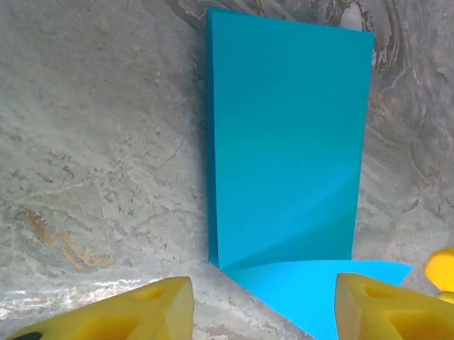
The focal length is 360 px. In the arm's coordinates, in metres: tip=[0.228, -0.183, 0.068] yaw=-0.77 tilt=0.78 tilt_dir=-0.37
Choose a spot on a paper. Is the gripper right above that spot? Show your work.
Paper: at (287, 81)
Spot straight below the gripper: (160, 234)
Error right in the image ≈ 0.056 m
Error up in the image ≈ 0.057 m
Image right, in the arm's axes = (cos(yaw), sin(yaw)) = (cos(-0.77), sin(-0.77)) = (0.718, -0.696)
Image up, in the arm's axes = (-sin(yaw), cos(yaw)) = (0.696, 0.718)
Move = error right · image right + error up · image up = 0.056 · (0.718, -0.696) + 0.057 · (0.696, 0.718) = (0.080, 0.002) m
Target = tip + move = (0.228, -0.183) + (0.080, 0.002) = (0.308, -0.181) m
Length of the move = √(0.080² + 0.002²) = 0.080 m
Lined up (within 0.02 m)? 0.080 ≥ 0.02, so no
